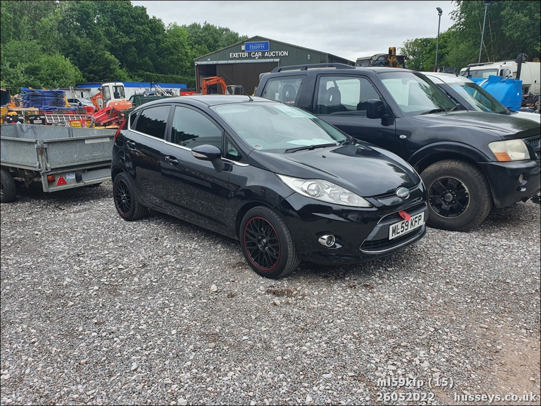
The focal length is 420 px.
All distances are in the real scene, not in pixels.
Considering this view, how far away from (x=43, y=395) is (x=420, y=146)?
4.57 meters

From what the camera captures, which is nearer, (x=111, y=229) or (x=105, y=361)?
(x=105, y=361)

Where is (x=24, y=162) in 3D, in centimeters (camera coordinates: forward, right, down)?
(705, -409, -68)

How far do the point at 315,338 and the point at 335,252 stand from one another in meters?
0.86

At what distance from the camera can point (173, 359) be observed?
9.41ft

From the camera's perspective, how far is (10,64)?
1.78m

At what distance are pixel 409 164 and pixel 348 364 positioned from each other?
9.55 ft

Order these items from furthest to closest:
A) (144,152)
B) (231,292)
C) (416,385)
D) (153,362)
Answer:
1. (144,152)
2. (231,292)
3. (153,362)
4. (416,385)

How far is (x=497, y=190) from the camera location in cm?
459

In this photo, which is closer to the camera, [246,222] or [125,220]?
[246,222]

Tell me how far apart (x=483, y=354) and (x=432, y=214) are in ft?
9.18

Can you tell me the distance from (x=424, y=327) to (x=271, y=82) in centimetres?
488

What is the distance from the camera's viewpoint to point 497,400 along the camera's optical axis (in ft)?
3.36

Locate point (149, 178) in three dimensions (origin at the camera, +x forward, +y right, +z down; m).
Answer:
(5.19, -1.48, -0.30)

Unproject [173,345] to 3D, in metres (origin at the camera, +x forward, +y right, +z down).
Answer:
(3.04, -0.70, 1.02)

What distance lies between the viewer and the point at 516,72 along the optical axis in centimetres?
328

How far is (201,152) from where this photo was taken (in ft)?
13.8

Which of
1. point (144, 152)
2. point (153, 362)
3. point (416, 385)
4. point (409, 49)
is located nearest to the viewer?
point (416, 385)

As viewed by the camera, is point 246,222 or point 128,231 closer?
point 246,222

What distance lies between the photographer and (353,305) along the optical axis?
345cm

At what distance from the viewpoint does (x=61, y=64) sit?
1066 cm

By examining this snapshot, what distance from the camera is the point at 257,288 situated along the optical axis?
151 inches

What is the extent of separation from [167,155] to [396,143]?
2.88 m
